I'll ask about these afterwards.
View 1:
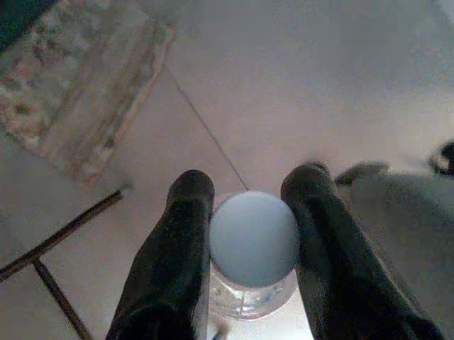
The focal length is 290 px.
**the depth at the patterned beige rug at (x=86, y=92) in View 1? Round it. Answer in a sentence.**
In camera coordinates, the patterned beige rug at (x=86, y=92) in View 1 has a depth of 62 cm.

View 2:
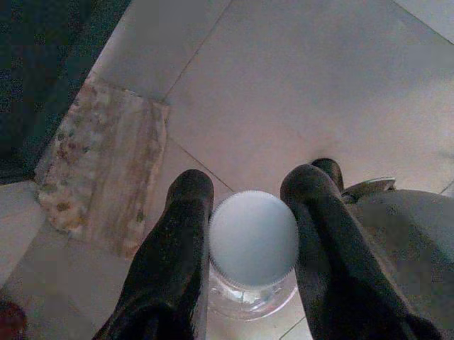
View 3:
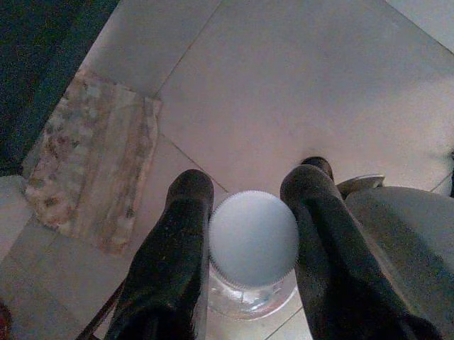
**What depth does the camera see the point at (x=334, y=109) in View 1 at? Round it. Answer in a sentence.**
The camera is separated from the point at (x=334, y=109) in View 1 by 55 cm.

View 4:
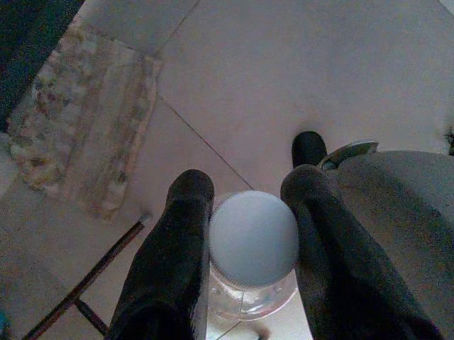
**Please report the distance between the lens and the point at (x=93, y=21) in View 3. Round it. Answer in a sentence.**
From the lens, the point at (x=93, y=21) in View 3 is about 61 cm away.

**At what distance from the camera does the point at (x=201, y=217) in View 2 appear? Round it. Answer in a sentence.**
Along the camera's viewing axis, the point at (x=201, y=217) in View 2 is 8 cm out.

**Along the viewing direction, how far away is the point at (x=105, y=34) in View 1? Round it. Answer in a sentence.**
Relative to the camera, the point at (x=105, y=34) in View 1 sits at a depth of 60 cm.

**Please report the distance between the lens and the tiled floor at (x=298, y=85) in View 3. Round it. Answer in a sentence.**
The z-distance from the camera to the tiled floor at (x=298, y=85) in View 3 is 57 cm.

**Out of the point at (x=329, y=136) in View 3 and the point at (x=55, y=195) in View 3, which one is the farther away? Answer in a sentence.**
Of the point at (x=329, y=136) in View 3 and the point at (x=55, y=195) in View 3, the more remote from the camera is the point at (x=55, y=195) in View 3.

